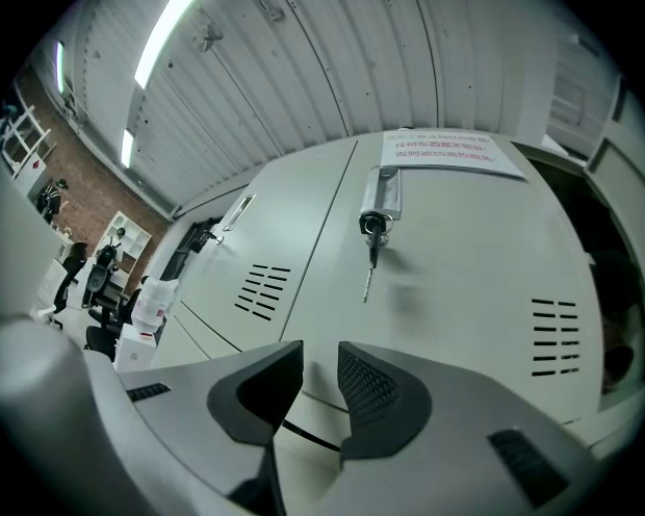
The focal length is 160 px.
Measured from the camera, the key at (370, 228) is 124 mm away.
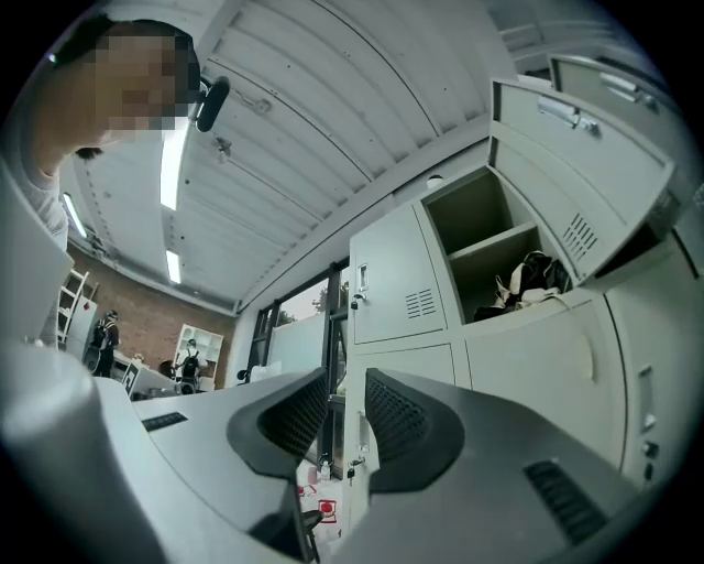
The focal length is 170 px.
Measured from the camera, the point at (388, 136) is 1075 mm away.
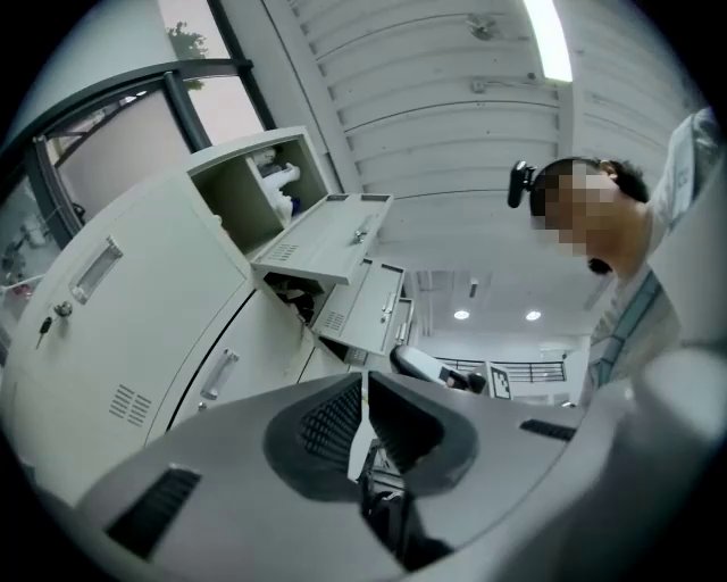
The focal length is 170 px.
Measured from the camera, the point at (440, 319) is 6190 mm away.
